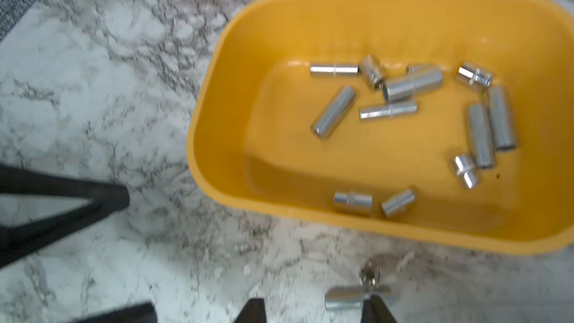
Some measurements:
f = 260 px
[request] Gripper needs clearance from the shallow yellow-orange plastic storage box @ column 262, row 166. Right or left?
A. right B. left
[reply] A. right
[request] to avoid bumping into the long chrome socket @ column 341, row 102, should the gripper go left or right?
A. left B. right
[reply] A. left
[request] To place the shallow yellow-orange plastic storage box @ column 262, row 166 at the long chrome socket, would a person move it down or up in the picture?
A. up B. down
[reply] A. up
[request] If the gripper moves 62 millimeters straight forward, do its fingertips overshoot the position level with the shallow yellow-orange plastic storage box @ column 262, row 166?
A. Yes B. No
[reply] B. No
